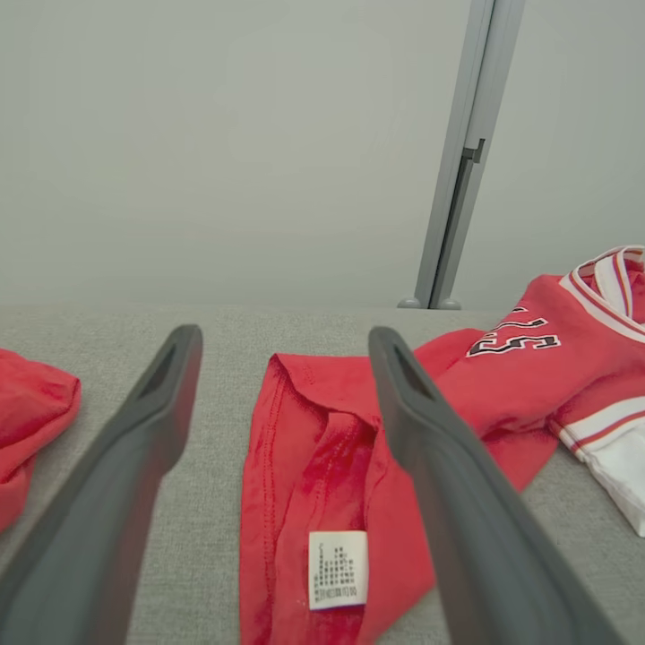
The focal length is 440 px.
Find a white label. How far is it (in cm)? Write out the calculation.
Position in the image: (337, 547)
Endpoints: (309, 570), (367, 570)
Span in pixels = 367 - 309 = 58 px
Actual span: about 2.4 cm
Depth = focal length * actual span / span in pixels = 440 * 2.4 / 58 = 18.2 cm
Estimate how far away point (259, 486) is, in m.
0.228
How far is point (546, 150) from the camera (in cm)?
64.2
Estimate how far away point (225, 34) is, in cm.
57.1
